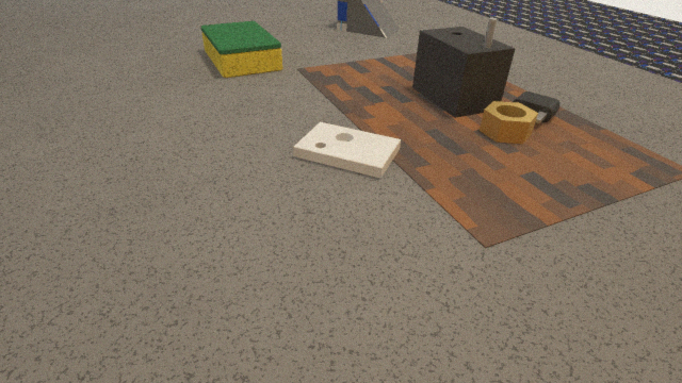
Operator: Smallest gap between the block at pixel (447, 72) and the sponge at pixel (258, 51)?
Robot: 15.1 cm.
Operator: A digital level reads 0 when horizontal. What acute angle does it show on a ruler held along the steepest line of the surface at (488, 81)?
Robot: 90°.
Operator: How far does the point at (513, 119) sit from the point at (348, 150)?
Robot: 13.9 cm.
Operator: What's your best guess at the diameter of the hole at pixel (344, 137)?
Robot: 1.5 cm.
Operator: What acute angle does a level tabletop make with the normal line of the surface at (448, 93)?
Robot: 0°.
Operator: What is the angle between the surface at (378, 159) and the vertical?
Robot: 89°.
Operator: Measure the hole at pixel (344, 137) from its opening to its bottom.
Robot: 0.7 cm.
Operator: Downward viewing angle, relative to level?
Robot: 36°.
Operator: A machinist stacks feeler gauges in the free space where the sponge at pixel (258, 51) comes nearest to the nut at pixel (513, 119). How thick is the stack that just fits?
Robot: 23.7 cm.
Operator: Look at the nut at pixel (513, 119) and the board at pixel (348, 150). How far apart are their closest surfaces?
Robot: 8.2 cm.
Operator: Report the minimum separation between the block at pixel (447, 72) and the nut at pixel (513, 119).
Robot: 1.8 cm.
